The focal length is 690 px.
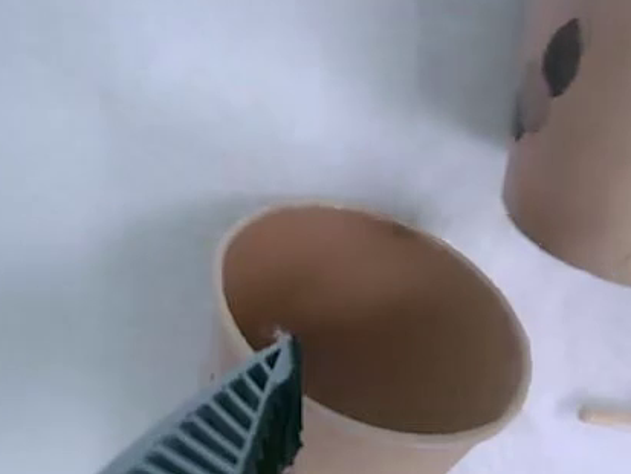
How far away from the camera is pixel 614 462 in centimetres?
22.2

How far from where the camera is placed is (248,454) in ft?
0.318

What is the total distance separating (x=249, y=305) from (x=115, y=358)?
0.177 ft

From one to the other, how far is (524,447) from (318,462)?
0.366 ft

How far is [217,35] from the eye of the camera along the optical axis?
16.5cm

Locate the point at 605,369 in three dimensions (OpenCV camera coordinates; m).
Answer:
(0.088, 0.040, 0.206)

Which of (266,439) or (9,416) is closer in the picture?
(266,439)

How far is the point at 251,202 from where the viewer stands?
0.184 meters

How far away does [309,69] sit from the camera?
168 millimetres

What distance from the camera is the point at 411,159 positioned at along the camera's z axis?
17.8 centimetres

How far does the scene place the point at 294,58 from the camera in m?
0.167

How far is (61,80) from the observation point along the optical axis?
0.170 m

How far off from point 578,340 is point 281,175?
0.330ft

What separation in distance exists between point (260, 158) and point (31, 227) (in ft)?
0.211

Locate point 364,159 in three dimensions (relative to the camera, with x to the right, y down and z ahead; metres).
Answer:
(0.013, -0.020, 0.178)

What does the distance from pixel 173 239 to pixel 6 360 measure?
0.065m

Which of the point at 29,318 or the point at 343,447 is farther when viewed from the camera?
the point at 29,318

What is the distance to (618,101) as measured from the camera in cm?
11.7

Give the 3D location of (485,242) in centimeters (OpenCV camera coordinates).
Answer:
(4.7, 0.1, 18.8)

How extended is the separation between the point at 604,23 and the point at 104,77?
11.4 centimetres
